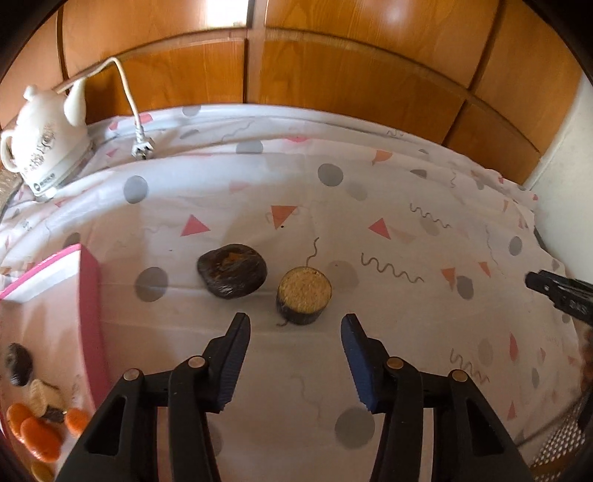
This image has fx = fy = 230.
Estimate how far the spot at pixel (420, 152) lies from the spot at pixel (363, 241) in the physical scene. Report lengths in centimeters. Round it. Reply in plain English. The distance of the spot at pixel (363, 241) from the spot at pixel (420, 152) is about 26 centimeters.
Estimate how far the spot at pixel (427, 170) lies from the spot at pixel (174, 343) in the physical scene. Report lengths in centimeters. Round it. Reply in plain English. The distance of the spot at pixel (174, 343) from the spot at pixel (427, 170) is about 36 centimeters.
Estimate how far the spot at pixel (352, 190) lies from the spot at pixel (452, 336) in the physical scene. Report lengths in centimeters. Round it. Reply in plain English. The distance of the spot at pixel (452, 336) from the spot at pixel (352, 190) is about 19 centimeters.
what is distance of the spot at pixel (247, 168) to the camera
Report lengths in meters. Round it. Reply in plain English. Seen from the camera, the spot at pixel (247, 168) lies at a depth of 0.23 meters.
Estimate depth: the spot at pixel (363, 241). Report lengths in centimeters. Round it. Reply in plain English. Along the camera's viewing axis, the spot at pixel (363, 241) is 22 centimeters out.
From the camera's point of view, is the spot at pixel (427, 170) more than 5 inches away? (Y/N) Y.
